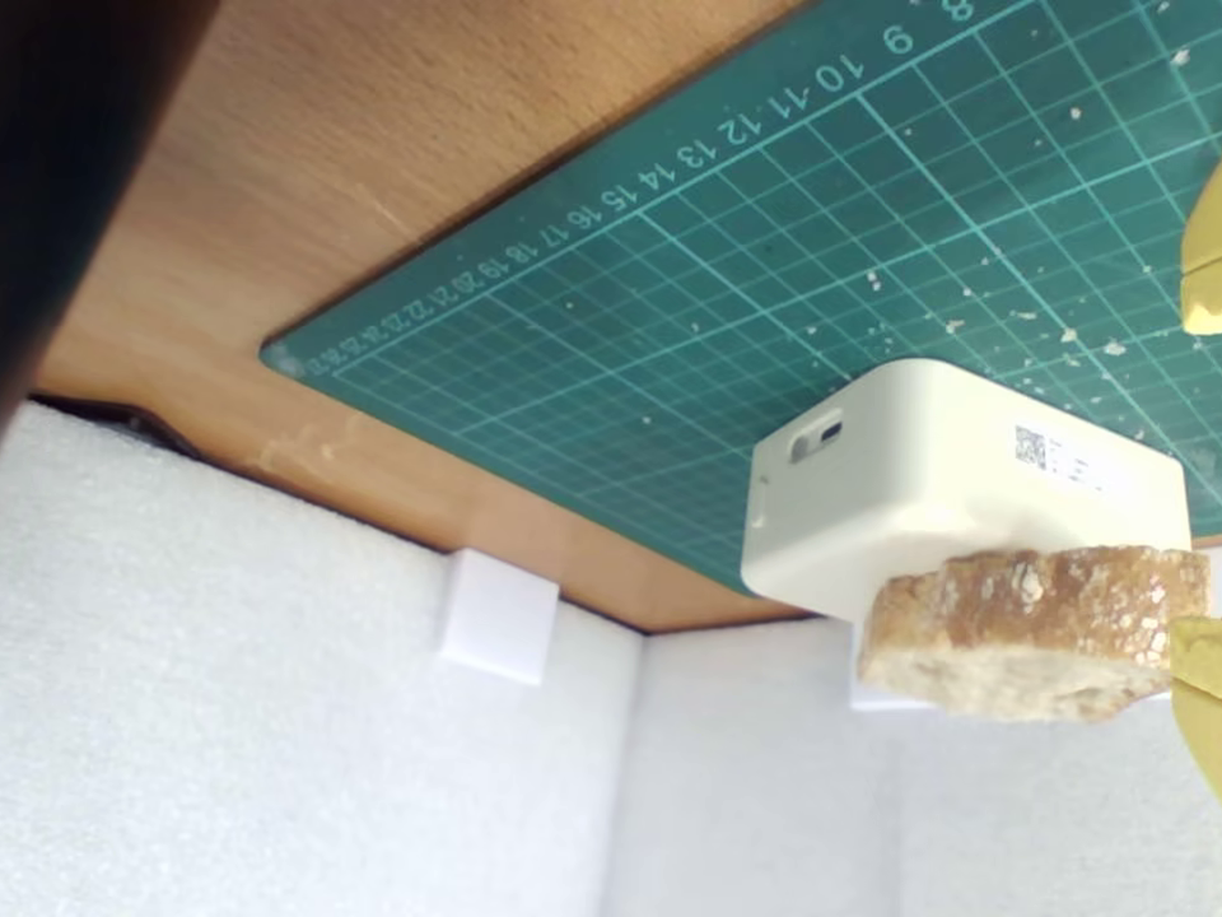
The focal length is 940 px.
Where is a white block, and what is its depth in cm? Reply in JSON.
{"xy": [500, 603], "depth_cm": 59.1}
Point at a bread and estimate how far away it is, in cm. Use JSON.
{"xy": [1015, 634], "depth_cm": 28.1}
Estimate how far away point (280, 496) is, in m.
0.516
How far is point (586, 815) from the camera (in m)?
0.622
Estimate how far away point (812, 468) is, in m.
0.345
